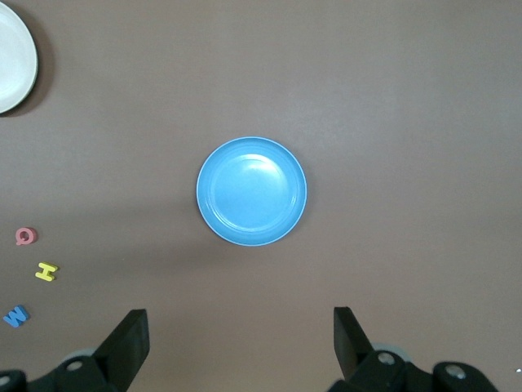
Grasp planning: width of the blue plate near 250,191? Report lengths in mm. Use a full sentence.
To fit around the blue plate near 250,191, the fingers should spread 197 millimetres.

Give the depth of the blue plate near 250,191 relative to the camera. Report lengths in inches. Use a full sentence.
The distance from the camera to the blue plate near 250,191 is 23.1 inches.

